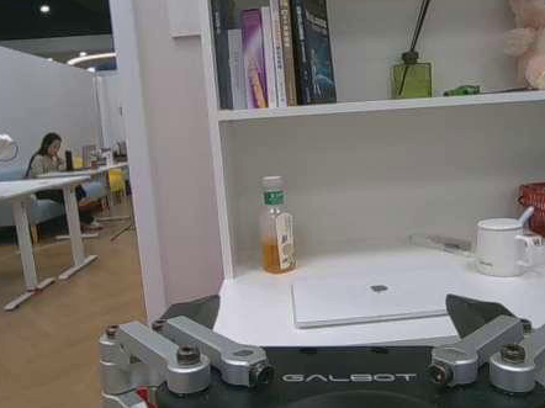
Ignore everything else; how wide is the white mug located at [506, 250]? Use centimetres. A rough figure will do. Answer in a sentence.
Measured across, the white mug located at [506, 250] comes to 10 centimetres.
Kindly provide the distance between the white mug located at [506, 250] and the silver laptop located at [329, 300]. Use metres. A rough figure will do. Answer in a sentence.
The vector from the white mug located at [506, 250] to the silver laptop located at [329, 300] has a length of 0.35 metres.
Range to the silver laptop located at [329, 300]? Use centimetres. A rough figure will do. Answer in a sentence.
Looking through the camera, the silver laptop located at [329, 300] is about 83 centimetres away.
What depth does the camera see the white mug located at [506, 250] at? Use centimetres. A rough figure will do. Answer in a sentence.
The estimated depth of the white mug located at [506, 250] from the camera is 90 centimetres.
